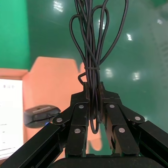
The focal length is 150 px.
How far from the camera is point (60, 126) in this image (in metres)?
0.096

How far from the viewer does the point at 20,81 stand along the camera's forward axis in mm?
440

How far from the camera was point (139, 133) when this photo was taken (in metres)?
0.096

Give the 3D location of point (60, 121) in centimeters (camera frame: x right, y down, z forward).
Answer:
(-1.5, 2.5, 10.0)

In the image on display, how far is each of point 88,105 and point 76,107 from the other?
1.2 cm

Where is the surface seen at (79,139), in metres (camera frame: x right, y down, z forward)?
(-0.003, 0.030, 0.082)

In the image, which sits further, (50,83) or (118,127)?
(50,83)

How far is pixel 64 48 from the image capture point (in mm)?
590

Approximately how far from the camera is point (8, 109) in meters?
0.401

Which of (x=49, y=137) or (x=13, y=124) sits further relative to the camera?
(x=13, y=124)

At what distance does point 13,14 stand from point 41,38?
110 millimetres

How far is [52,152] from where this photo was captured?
8.9 centimetres

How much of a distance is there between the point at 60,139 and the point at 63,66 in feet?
1.355

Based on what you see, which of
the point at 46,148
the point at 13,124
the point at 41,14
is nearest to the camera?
the point at 46,148

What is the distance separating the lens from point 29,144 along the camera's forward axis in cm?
8.0

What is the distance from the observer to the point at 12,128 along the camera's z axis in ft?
1.298

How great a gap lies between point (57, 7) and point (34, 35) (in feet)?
0.623

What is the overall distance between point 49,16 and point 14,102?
35.0cm

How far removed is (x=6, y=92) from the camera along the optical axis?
1.338 feet

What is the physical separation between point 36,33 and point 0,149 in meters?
0.367

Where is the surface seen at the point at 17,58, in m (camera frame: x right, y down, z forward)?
(-0.197, -0.077, 0.456)

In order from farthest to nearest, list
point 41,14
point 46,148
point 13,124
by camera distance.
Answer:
point 41,14 → point 13,124 → point 46,148
